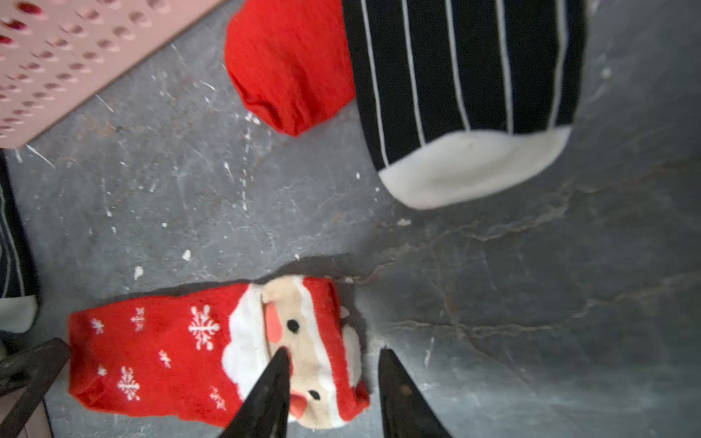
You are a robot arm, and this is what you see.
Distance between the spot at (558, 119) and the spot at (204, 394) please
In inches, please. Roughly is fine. roughly 9in
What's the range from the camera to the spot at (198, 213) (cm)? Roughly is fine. roughly 16cm
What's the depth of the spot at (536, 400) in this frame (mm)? roughly 105mm
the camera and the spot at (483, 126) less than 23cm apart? yes
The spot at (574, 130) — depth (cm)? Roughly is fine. roughly 10cm
